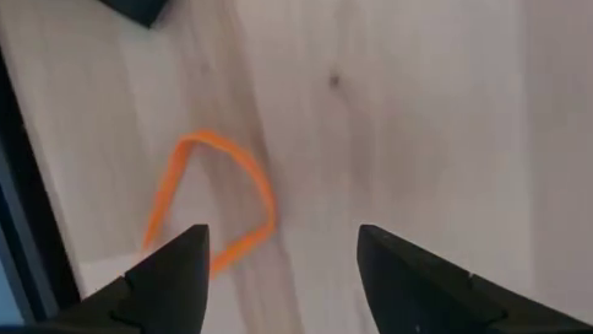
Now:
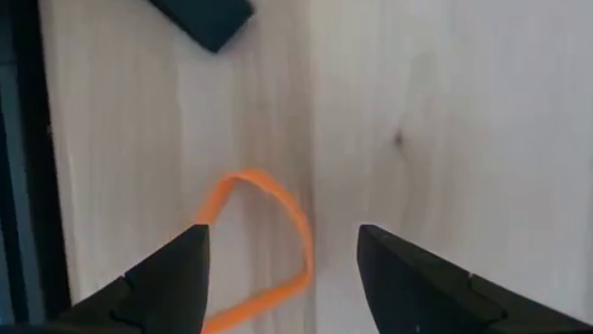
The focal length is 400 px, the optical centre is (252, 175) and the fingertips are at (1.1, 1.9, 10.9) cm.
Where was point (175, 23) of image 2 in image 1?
[109, 6]
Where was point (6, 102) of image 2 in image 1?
out of view
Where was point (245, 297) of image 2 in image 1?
[221, 247]
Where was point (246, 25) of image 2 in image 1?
out of view
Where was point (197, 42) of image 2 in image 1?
[133, 20]
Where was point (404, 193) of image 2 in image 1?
[349, 134]
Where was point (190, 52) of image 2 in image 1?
[130, 30]
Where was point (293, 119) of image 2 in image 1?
[233, 78]
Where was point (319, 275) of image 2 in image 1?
[283, 222]
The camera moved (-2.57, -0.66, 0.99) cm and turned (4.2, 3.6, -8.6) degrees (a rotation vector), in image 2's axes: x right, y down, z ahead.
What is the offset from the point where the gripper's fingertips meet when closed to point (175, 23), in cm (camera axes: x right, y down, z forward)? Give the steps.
In image 1: (109, 6)
Lens distortion: small
Corrected for the turn = (109, 6) rotated by (-4.2, -3.6, 8.6) degrees = (110, 15)
Parallax in x = 110 - 175 = -65 px
Pixels from centre = 110 - 252 = -142 px
Depth = (focal length · move right - pixels from centre · move ahead) / parallax = (400 · (-2.57) - (-142) · 0.99) / (-65) = (-1028 - (-140.58)) / (-65) = -887.42 / (-65) = 13.7 cm
Right of the camera = (x - centre x) · depth / focal length = (175 - 252) · 13.7 / 400 = -2.6 cm
Down from the camera = (y - centre y) · depth / focal length = (23 - 175) · 13.7 / 400 = -5.2 cm
Offset = (right, down, depth) - fingertips = (-2.6, -5.2, 13.7) - (1.1, 1.9, 10.9) = (-3.7, -7.1, 2.8) cm
Between the fingers? no
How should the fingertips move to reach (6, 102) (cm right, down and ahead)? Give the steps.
In image 1: out of view, so can't triangulate
Estimated depth ≈ 14.3 cm
Right of the camera = (x - centre x) · depth / focal length = (6 - 252) · 14.3 / 400 = -8.8 cm
Down from the camera = (y - centre y) · depth / focal length = (102 - 175) · 14.3 / 400 = -2.6 cm
Offset = (right, down, depth) - fingertips = (-8.8, -2.6, 14.3) - (1.1, 1.9, 10.9) = (-9.9, -4.5, 3.4) cm
Between the fingers? no
